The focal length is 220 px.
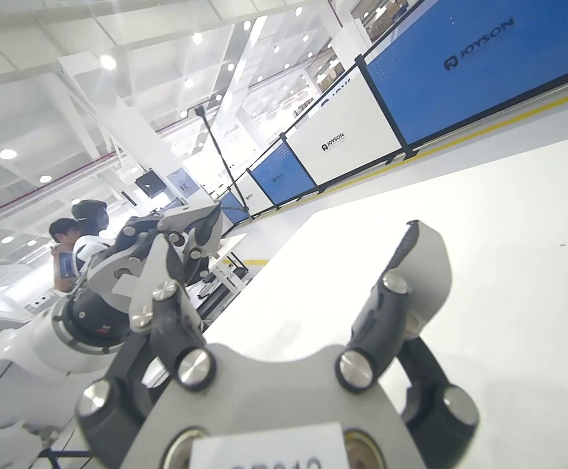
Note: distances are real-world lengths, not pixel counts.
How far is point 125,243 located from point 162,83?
5414mm

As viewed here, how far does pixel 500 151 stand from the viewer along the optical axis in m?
1.378

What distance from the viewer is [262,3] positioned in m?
3.910

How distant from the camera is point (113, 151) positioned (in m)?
4.657

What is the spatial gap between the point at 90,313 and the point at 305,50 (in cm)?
710.1

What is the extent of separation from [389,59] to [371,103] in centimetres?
37.1

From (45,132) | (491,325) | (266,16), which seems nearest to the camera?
(491,325)

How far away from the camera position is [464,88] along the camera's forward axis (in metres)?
1.664

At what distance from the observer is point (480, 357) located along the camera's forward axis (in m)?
0.182

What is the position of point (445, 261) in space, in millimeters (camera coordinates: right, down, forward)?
(64, 10, 83)

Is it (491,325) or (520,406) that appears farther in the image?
(491,325)

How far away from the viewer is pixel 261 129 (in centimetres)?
547.7

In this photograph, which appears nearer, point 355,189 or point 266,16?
point 355,189

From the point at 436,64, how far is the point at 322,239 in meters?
2.120

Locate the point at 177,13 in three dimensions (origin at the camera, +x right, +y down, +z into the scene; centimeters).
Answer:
(-174.8, -366.4, 326.4)

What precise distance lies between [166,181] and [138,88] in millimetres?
1840

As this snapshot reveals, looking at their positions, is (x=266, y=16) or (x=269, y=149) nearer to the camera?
(x=269, y=149)

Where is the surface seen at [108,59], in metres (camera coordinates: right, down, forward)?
(-2.638, -2.636, 2.978)

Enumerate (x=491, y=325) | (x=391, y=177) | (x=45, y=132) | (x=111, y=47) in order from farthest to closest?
(x=45, y=132) → (x=111, y=47) → (x=391, y=177) → (x=491, y=325)

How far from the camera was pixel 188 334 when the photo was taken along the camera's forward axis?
0.230 ft

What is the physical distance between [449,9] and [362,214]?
2046 mm

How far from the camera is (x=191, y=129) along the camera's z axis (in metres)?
5.409

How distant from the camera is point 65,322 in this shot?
21.4cm
